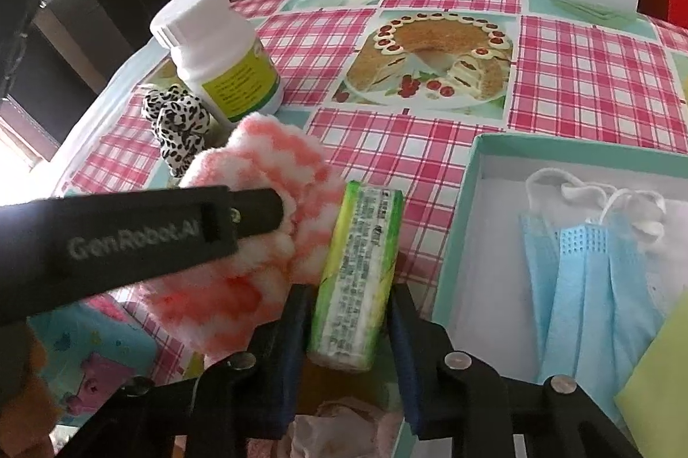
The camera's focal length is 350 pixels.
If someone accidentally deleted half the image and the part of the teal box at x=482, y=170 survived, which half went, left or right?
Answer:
Left.
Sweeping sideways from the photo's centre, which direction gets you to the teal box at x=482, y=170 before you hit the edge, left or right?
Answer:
Right.
